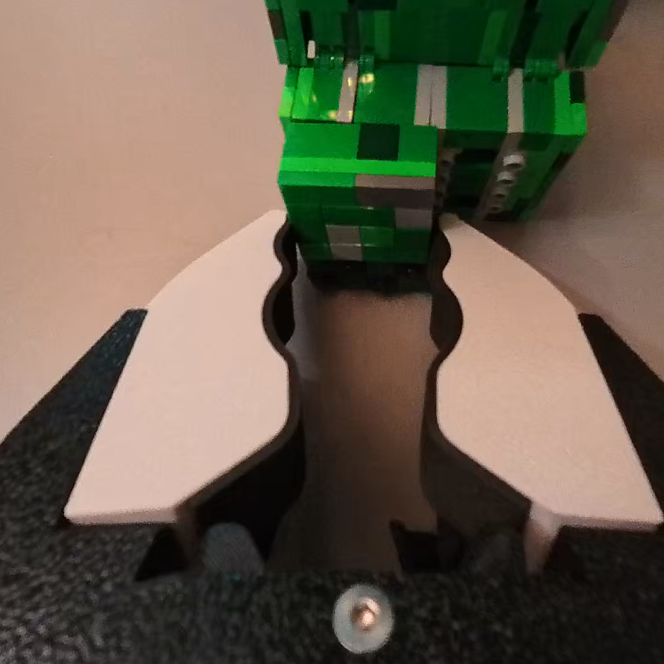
Pixel (164,543) appears at a camera distance of 6.8 centimetres.
Pixel (438,521) has a depth from the camera of 13.6 centimetres.
The distance of pixel (438,521) from pixel (42,383) is about 11.3 centimetres.
From the lens, pixel (448,107) is about 10.3 centimetres away.
The image puts pixel (135,173) at a depth of 16.3 centimetres.
